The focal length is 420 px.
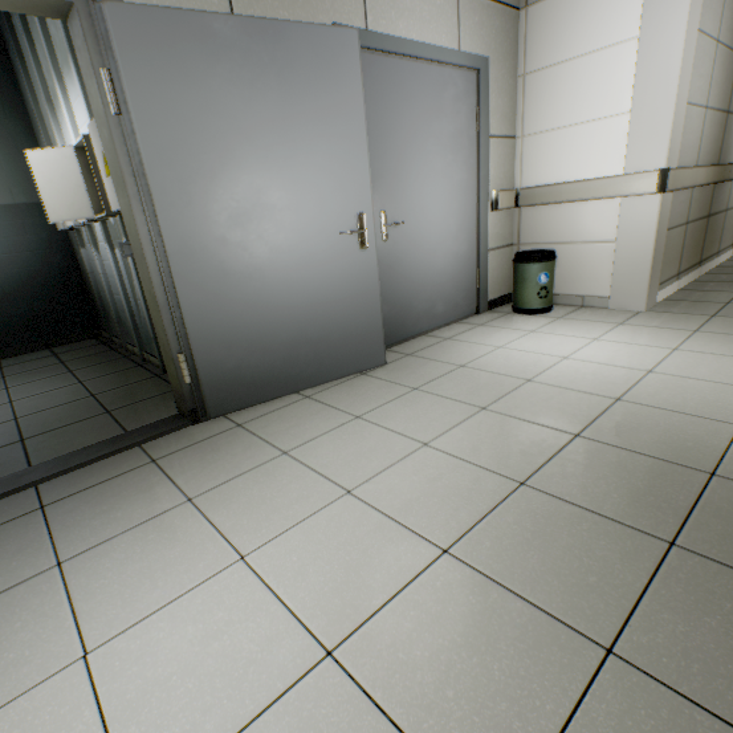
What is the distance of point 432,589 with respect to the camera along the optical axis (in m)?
1.27

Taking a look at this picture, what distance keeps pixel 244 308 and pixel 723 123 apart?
17.0ft

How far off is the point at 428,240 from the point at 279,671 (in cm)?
331

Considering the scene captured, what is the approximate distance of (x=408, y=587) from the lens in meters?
1.28

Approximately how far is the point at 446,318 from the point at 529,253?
37.6 inches

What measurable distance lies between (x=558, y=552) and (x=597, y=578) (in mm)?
129

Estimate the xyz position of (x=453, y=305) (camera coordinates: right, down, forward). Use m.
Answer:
(0.82, -0.57, 4.10)

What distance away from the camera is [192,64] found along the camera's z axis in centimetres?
208

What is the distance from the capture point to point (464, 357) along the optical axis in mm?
3229

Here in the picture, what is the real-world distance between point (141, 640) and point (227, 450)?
3.59 feet

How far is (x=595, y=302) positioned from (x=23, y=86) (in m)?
6.18

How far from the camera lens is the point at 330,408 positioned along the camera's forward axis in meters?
2.58

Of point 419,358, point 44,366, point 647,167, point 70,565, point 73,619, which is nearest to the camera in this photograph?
point 73,619

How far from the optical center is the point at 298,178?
2.49 metres

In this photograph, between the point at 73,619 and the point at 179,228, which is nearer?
the point at 73,619

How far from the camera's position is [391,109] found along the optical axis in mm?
3160

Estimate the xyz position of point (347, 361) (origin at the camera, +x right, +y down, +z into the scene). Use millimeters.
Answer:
(-136, -31, 2958)

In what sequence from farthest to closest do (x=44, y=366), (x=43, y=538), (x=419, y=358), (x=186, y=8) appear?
(x=44, y=366), (x=419, y=358), (x=186, y=8), (x=43, y=538)

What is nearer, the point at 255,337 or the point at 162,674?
the point at 162,674

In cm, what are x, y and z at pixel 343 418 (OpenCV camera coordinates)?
(-14, 30, 244)

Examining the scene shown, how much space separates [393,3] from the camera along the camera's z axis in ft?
9.93

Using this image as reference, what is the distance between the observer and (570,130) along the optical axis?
3957 millimetres

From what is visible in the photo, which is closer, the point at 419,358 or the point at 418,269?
the point at 419,358
